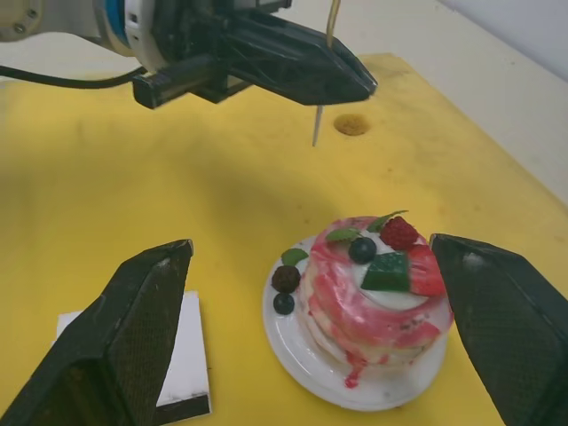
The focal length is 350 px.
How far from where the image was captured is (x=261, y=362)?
220 mm

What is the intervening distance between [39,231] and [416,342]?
273 millimetres

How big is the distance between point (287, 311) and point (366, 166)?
175 millimetres

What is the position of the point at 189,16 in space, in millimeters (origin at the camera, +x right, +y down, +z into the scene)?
(-44, -93, 163)

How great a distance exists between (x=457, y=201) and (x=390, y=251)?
7.12 inches

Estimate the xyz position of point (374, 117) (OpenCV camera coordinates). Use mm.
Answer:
(105, -109, 394)

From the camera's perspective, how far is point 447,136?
0.387 metres

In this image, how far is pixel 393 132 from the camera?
14.94 inches

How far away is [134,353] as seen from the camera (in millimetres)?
65

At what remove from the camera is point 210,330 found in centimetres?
22.8

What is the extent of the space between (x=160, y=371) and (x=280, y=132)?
1.015 feet

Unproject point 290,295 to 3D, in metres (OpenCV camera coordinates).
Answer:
(0.006, 0.054, 0.233)

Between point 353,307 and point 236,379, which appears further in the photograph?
point 236,379

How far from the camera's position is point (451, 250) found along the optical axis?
9.2cm

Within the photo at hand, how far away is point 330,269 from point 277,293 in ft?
0.198

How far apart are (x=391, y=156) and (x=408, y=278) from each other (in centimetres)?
20.7

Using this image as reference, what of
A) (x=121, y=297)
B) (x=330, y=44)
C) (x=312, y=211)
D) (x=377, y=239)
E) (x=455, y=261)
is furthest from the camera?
(x=312, y=211)

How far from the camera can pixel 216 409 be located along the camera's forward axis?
0.201m

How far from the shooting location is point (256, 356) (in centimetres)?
22.2

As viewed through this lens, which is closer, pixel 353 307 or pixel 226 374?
pixel 353 307

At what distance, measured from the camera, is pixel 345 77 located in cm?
15.1

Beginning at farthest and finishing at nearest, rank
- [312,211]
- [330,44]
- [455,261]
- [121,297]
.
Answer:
[312,211], [330,44], [455,261], [121,297]
